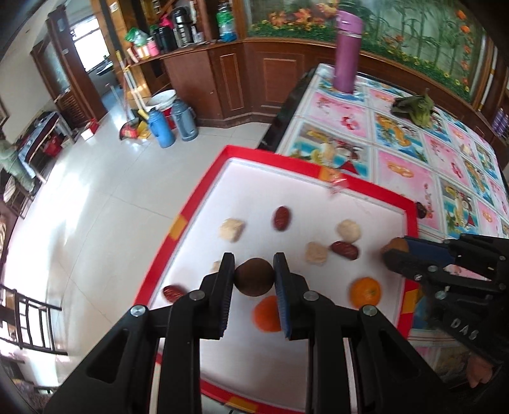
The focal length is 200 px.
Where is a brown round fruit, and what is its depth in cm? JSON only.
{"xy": [253, 278], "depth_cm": 10.5}
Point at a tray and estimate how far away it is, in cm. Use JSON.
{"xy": [255, 371], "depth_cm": 13.5}
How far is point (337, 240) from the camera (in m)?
0.196
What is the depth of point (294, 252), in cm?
19.4
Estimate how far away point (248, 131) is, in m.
1.488
